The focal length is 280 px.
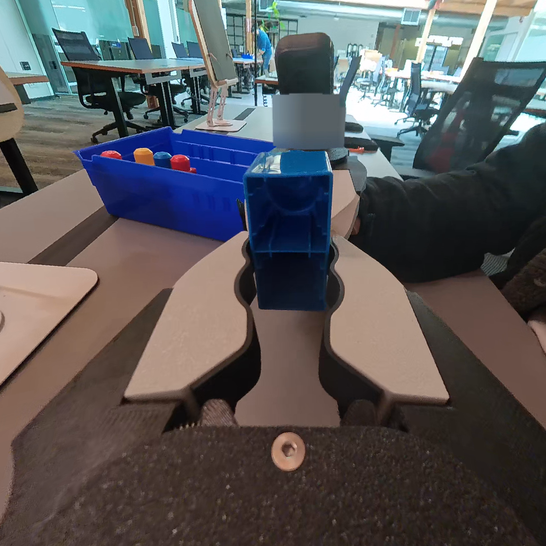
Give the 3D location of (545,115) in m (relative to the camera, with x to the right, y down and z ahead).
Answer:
(2.607, -1.512, 2.385)

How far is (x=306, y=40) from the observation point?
19.3 cm

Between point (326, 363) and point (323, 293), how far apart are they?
55 mm

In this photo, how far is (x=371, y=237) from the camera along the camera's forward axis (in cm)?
34.5

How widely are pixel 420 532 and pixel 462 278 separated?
411mm

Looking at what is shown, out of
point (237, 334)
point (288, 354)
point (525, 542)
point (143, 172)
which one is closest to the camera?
point (525, 542)

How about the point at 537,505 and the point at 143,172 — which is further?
the point at 143,172

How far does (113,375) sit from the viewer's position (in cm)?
6.9

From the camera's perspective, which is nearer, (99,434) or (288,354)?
(99,434)

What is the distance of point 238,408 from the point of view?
0.766 feet

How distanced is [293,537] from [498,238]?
0.438 metres

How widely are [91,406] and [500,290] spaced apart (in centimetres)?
45.2

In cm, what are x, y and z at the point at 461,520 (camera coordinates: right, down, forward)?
(2.9, 3.7, 4.2)

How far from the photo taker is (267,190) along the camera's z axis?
10.7cm

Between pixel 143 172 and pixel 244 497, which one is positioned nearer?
pixel 244 497

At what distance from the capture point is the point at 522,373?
0.844 ft

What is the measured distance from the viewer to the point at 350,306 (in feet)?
0.281

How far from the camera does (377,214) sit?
0.336 metres

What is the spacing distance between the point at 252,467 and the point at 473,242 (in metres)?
0.420

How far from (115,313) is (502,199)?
1.556 ft

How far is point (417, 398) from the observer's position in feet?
0.201

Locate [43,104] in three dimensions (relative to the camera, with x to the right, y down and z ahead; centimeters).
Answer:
(-374.5, -281.5, 477.1)

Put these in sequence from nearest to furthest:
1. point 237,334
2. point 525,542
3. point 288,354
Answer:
1. point 525,542
2. point 237,334
3. point 288,354
